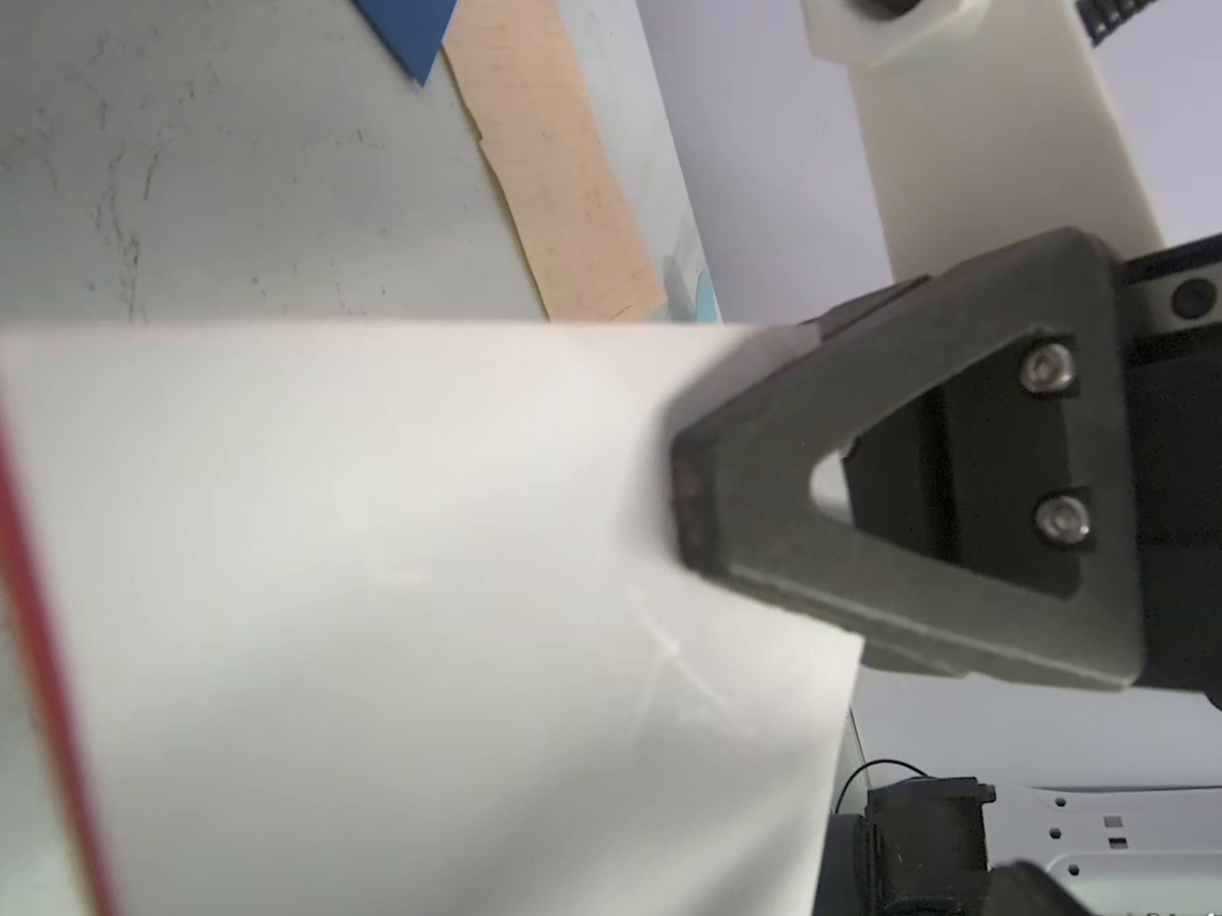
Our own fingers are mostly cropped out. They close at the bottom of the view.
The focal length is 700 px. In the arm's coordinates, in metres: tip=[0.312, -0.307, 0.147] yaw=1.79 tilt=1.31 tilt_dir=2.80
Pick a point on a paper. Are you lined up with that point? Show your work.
Paper: pixel (512, 59)
Going straight down, the gripper lands at: (121, 905)
Offset right in the image ~ 0.054 m
Offset up in the image ~ 0.351 m
Image right, in the arm's axes = (cos(yaw), sin(yaw)) = (cos(1.79), sin(1.79)) = (-0.217, 0.976)
Image up, in the arm's axes = (-sin(yaw), cos(yaw)) = (-0.976, -0.217)
Move = offset right * image right + offset up * image up = 0.054 * (-0.217, 0.976) + 0.351 * (-0.976, -0.217) = (-0.354, -0.023) m
Target = tip + move = (0.312, -0.307) + (-0.354, -0.023) = (-0.042, -0.330) m
Distance to move = sqrt((-0.354)**2 + (-0.023)**2) = 0.355 m
Lined up (within 0.02 m)? 0.355 >= 0.02, so no
